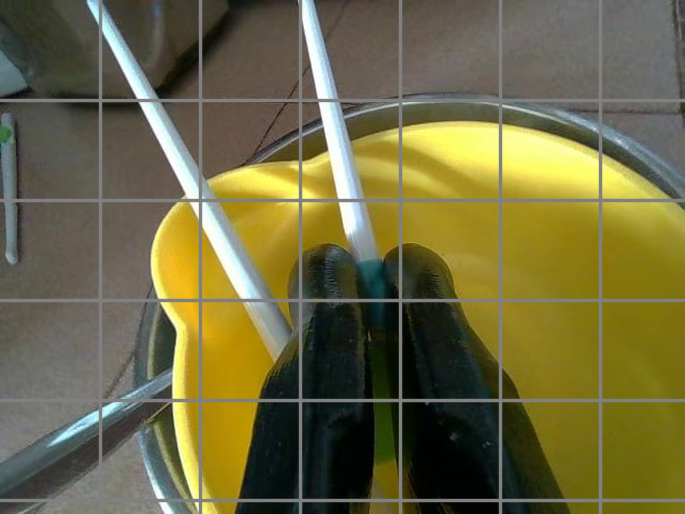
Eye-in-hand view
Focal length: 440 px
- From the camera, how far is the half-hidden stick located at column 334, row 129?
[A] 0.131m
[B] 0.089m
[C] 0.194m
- A
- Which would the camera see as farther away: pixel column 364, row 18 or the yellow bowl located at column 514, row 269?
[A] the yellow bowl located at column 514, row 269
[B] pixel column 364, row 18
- B
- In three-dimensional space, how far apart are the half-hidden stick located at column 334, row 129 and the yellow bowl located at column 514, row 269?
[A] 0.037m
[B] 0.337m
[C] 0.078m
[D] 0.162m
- C
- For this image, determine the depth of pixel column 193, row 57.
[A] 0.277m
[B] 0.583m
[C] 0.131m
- A
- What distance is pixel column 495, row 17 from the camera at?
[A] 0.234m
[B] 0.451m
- A
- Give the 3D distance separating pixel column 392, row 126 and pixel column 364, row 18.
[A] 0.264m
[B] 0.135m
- B
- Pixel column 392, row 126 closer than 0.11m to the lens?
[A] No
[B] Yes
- A
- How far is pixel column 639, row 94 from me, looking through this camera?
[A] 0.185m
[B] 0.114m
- A
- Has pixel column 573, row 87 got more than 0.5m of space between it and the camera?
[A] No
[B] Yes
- A
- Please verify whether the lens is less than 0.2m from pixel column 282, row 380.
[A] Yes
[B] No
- A
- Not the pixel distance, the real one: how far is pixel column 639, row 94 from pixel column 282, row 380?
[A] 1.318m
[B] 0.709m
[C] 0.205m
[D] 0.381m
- C
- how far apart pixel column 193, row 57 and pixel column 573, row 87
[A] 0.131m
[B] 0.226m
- B
